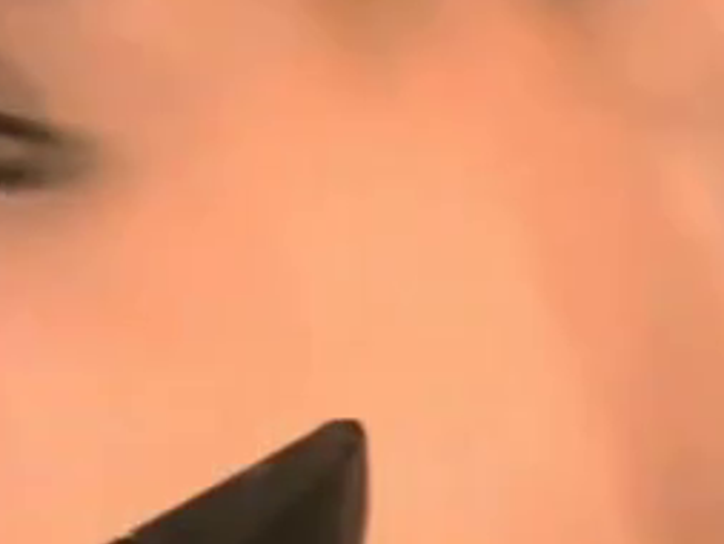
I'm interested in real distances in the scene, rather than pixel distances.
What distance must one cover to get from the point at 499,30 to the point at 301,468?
219mm

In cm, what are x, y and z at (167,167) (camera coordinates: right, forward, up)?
(-5.8, 30.9, 3.2)

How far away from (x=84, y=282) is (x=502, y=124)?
0.448 feet

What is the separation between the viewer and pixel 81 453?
0.966ft

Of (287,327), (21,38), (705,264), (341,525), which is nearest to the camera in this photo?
(341,525)

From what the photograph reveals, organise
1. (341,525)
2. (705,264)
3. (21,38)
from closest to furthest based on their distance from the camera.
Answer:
(341,525), (705,264), (21,38)

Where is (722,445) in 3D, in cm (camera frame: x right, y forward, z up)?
(9.7, 23.8, -4.7)

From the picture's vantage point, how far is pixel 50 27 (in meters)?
0.33

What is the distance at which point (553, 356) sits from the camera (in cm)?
25.8

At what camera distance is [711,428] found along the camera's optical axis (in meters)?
0.24

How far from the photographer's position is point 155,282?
300 millimetres

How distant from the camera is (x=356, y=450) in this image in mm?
101

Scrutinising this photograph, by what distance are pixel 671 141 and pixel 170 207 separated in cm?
15.3

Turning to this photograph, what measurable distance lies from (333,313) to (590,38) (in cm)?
11.2

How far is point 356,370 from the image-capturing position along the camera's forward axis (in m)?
0.28

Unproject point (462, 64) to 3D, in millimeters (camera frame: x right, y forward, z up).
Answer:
(31, 287, 63)

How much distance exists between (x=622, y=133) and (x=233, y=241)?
121 millimetres

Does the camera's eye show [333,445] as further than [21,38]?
No

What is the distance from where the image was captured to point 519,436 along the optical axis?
25.5 centimetres

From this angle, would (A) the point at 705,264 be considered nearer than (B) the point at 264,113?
Yes

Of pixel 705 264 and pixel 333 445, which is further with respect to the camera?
pixel 705 264

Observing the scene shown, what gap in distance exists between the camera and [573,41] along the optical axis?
27.8 centimetres

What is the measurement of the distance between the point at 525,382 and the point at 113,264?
0.13m
